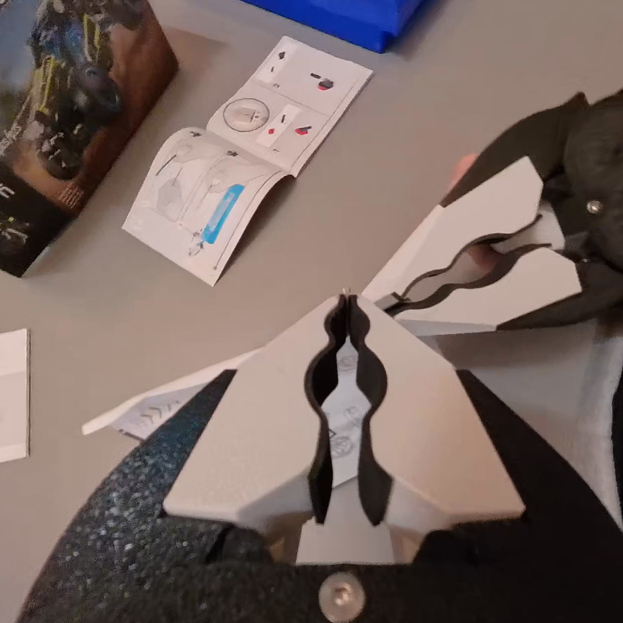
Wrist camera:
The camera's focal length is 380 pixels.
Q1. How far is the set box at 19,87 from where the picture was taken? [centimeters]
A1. 29.5 centimeters

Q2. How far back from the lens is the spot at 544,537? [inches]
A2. 2.2 inches

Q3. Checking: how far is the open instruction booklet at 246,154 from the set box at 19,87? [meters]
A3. 0.156 meters

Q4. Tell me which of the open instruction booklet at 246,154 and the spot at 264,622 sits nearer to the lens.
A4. The spot at 264,622

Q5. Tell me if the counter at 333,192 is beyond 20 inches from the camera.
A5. Nope

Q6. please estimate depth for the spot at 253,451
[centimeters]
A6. 7.4 centimeters

